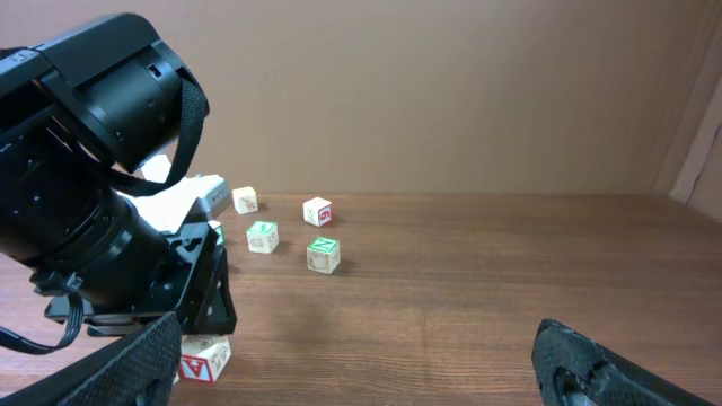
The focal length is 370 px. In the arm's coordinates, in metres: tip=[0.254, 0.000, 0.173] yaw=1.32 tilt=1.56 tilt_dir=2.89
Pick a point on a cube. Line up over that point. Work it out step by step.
Cube: pixel (324, 248)
Spot straight below the gripper: below the image
Offset right in the image ~ -0.039 m
Offset up in the image ~ 0.289 m
Image right, in the arm's axes = (cos(yaw), sin(yaw)) = (cos(1.32), sin(1.32)) = (0.248, 0.969)
Image up, in the arm's axes = (-sin(yaw), cos(yaw)) = (-0.969, 0.248)
Move = offset right * image right + offset up * image up = -0.039 * (0.248, 0.969) + 0.289 * (-0.969, 0.248) = (-0.290, 0.034) m
Goal = tip + move = (0.254, 0.000) + (-0.290, 0.034) = (-0.036, 0.034) m
Distance to move = sqrt((-0.290)**2 + 0.034**2) = 0.292 m
Lined up already (within 0.02 m)? 0.292 >= 0.02, so no
